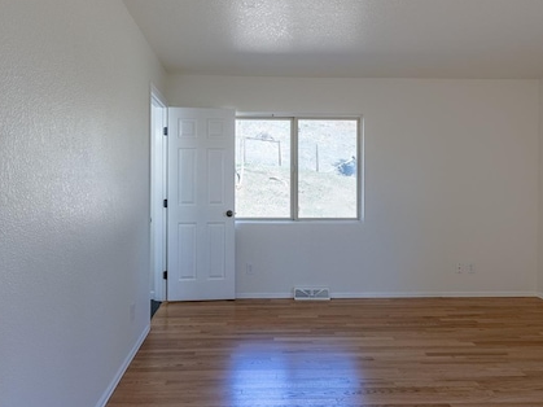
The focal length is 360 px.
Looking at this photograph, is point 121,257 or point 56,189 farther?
point 121,257

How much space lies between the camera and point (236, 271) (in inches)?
157

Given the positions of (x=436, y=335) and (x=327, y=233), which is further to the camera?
(x=327, y=233)

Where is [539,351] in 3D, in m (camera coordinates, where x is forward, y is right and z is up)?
(2.87, 2.01, -1.11)

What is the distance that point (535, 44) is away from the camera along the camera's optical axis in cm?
307

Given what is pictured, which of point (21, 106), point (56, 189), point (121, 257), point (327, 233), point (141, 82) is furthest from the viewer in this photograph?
point (327, 233)

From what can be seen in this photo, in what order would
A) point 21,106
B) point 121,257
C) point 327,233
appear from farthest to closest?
1. point 327,233
2. point 121,257
3. point 21,106

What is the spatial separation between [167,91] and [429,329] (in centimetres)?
346

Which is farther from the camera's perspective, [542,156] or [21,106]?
[542,156]

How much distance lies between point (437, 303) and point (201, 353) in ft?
8.59

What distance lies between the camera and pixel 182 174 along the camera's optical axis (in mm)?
3735

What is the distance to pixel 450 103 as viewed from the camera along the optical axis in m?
4.09

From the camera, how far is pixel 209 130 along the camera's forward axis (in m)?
3.74

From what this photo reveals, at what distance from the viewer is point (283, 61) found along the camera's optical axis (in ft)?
11.1

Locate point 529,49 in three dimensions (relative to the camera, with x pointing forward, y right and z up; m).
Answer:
(3.19, 2.24, 1.35)

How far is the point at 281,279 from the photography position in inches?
159

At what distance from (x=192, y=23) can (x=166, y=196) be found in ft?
5.93

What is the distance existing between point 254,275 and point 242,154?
4.46 ft

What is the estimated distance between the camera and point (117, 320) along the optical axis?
7.34 feet

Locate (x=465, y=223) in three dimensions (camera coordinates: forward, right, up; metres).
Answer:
(4.19, 2.18, -0.21)

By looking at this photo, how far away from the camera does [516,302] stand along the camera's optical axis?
13.3 ft

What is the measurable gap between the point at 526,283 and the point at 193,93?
4319 millimetres

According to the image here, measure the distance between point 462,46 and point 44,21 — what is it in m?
3.13
